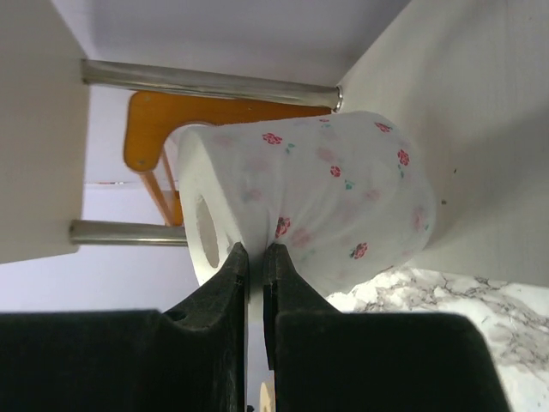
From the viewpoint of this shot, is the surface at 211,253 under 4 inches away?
no
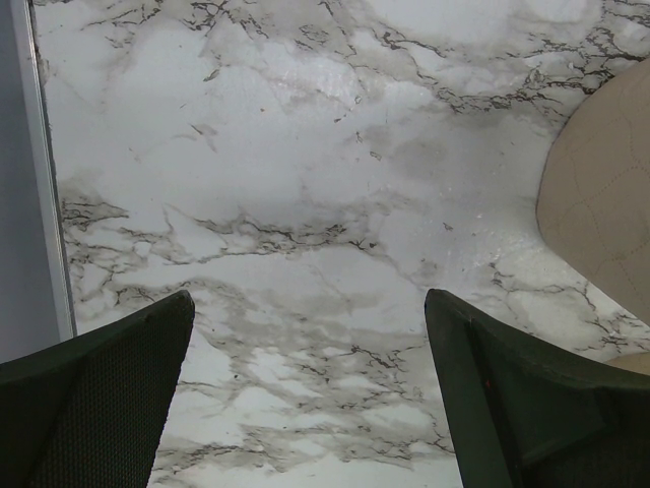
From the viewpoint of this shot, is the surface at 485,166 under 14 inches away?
yes
